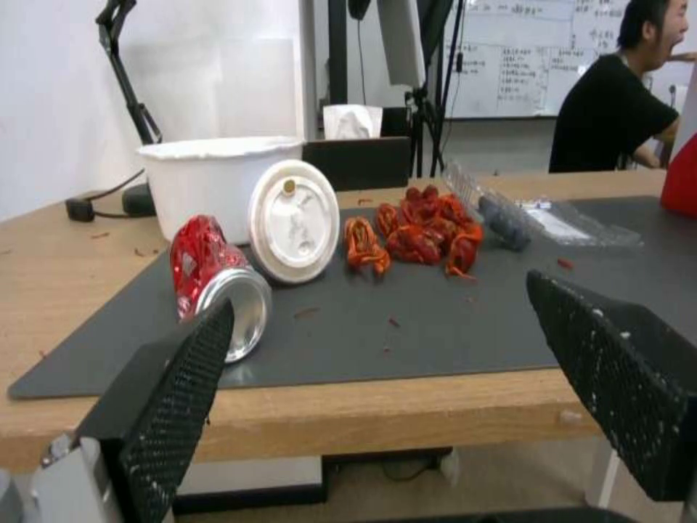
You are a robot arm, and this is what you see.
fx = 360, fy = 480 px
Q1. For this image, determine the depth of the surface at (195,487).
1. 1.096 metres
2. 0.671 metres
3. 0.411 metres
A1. 1

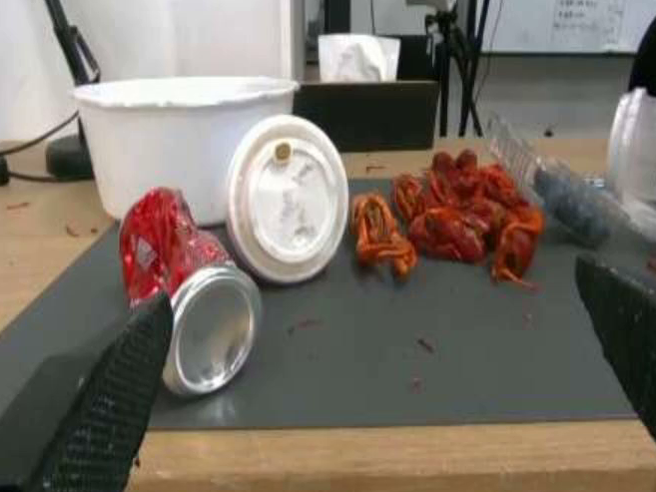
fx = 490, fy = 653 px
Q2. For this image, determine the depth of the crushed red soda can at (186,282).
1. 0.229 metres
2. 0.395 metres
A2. 1

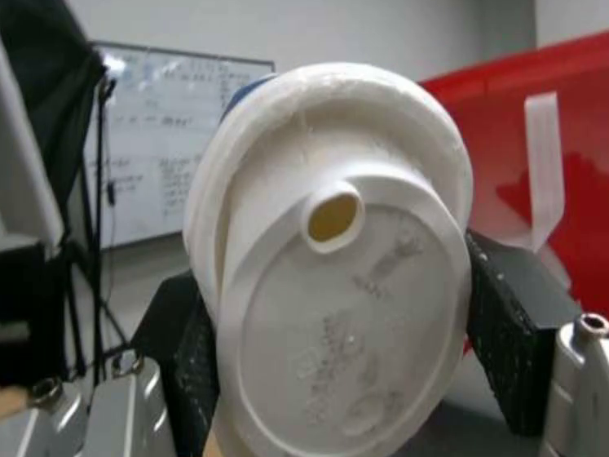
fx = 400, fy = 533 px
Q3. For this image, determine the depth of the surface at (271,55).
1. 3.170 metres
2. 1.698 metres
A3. 1

